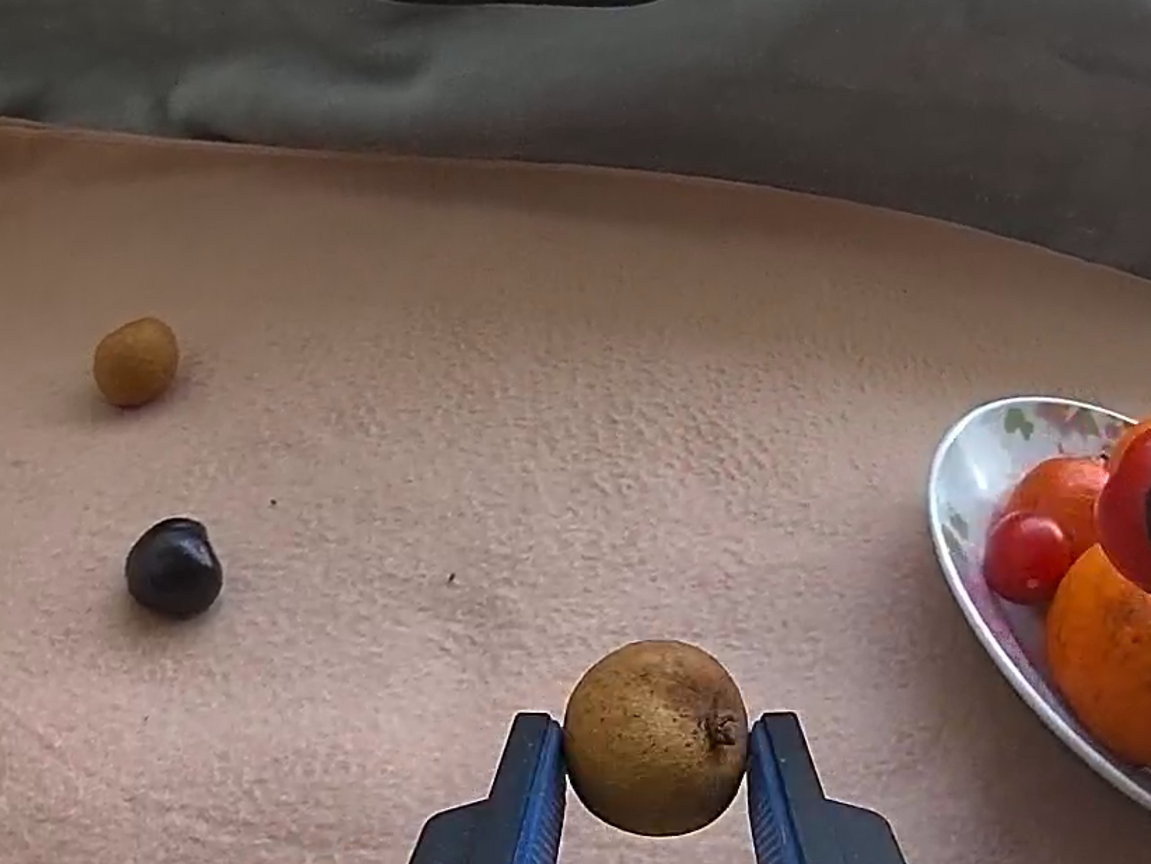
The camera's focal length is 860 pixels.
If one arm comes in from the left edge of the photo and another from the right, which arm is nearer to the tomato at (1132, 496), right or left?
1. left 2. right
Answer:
2
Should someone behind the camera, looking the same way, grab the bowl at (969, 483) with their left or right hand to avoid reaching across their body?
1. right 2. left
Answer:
1
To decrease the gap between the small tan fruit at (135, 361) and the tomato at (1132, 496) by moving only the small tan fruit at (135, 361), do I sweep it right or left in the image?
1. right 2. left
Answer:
1
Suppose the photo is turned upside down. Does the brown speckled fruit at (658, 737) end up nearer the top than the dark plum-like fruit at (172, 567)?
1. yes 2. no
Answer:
1
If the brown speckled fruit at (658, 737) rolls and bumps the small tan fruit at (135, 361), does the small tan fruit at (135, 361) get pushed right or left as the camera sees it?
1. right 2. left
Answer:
2
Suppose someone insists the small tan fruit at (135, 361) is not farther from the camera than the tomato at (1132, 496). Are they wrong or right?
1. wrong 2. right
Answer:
1
